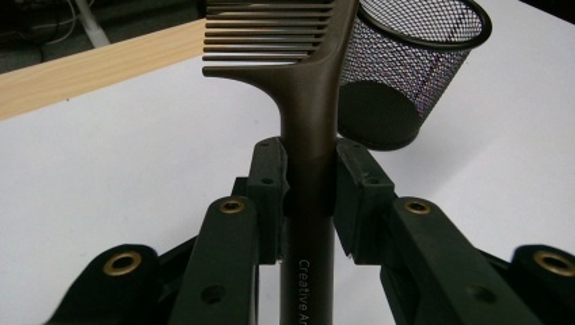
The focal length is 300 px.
which farther point (x=114, y=14) or point (x=346, y=308)	point (x=114, y=14)
camera-to-point (x=120, y=16) distance (cm)	149.7
distance between point (x=120, y=16) and point (x=114, y=14) (cm)	4.3
farther item, point (x=170, y=160) vs point (x=547, y=38)	point (x=547, y=38)
